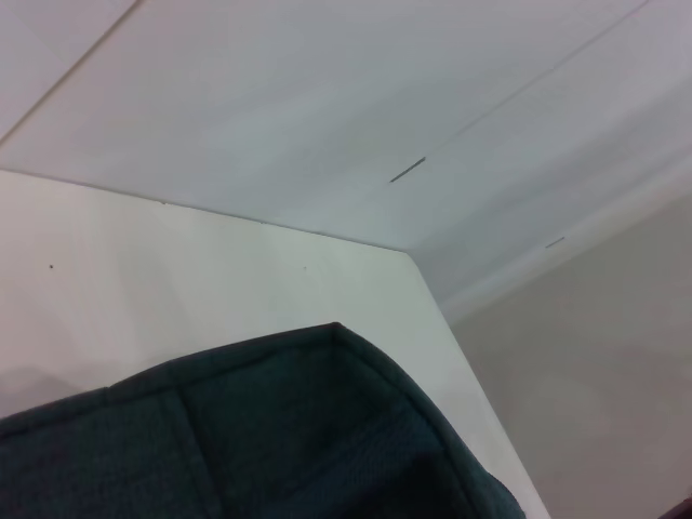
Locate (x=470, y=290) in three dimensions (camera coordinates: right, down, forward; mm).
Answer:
(267, 57, 1335)

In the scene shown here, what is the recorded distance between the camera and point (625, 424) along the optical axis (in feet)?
4.794

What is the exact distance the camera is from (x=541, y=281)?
1514 mm

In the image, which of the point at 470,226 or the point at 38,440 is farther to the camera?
the point at 470,226

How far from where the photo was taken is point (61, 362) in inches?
13.93

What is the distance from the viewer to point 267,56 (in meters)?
0.405

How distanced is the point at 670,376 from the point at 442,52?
1208mm

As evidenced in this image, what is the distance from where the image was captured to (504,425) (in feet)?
5.100

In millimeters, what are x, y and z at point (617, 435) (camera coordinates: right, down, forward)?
(614, 381, 1466)

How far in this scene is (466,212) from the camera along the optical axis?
2.830 ft

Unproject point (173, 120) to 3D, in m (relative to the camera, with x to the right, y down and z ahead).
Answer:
(-0.106, -0.091, 0.422)

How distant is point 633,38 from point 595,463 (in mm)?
1136

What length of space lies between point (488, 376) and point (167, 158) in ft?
4.107

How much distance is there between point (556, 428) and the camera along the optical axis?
4.957 ft

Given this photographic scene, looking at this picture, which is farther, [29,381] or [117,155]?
[117,155]

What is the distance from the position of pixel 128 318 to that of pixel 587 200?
85.9 centimetres

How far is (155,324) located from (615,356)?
1279mm

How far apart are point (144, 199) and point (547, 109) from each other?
410mm

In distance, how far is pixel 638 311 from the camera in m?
1.448

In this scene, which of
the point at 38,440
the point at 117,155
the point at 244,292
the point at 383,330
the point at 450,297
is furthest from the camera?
the point at 450,297

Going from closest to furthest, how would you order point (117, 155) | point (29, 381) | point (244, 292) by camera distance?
point (29, 381) → point (117, 155) → point (244, 292)

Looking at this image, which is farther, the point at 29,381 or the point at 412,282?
the point at 412,282

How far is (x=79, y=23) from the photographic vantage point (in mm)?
323
